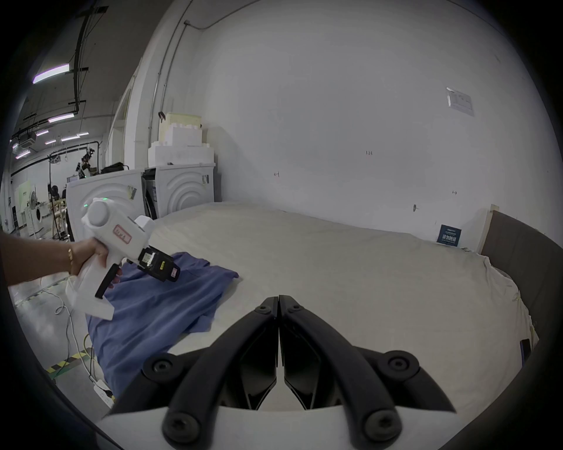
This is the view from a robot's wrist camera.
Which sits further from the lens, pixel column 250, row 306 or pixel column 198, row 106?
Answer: pixel column 198, row 106
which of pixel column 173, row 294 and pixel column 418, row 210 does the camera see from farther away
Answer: pixel column 418, row 210
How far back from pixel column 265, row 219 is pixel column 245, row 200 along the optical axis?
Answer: 0.491 metres
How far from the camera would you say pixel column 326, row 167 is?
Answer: 1.030 metres
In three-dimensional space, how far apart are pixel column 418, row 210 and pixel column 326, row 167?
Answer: 0.661 metres
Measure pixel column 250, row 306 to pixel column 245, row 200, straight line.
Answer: 1.189 metres
